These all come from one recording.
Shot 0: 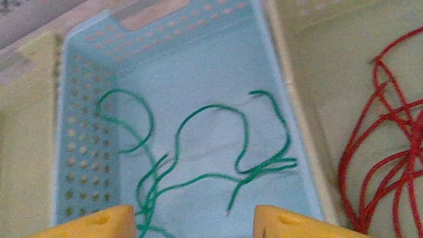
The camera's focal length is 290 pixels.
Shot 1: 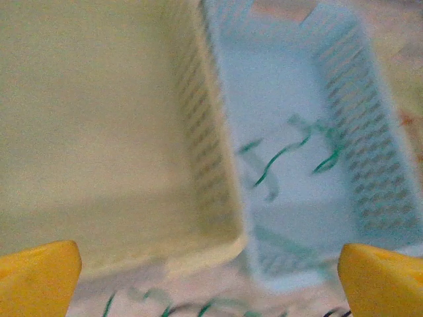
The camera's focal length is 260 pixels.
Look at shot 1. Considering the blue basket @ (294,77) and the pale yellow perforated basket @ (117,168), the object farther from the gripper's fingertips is the blue basket.
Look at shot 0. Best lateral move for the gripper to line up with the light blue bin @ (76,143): left.
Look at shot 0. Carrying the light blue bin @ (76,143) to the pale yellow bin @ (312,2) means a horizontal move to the right in the frame.
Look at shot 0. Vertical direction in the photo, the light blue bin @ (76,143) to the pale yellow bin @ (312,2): up.
